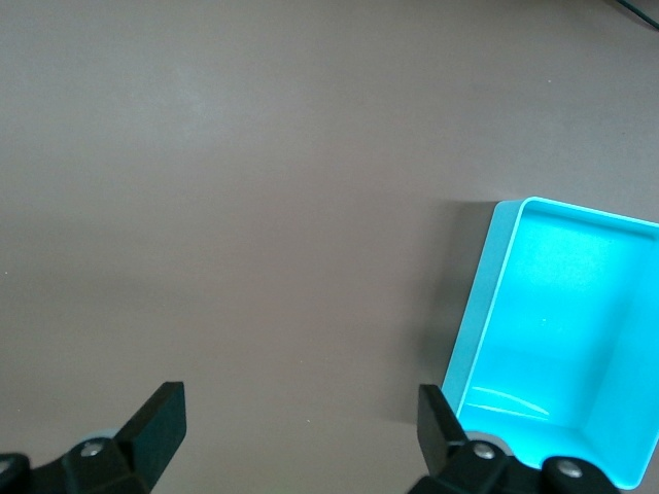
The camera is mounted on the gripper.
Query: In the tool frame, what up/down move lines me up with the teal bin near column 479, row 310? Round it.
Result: down: 5 cm
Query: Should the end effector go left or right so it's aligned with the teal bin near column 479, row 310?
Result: right
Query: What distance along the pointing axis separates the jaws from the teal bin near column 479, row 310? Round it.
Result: roughly 32 cm
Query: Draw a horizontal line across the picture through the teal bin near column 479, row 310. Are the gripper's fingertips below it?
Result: yes
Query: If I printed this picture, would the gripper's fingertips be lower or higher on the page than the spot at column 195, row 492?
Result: higher
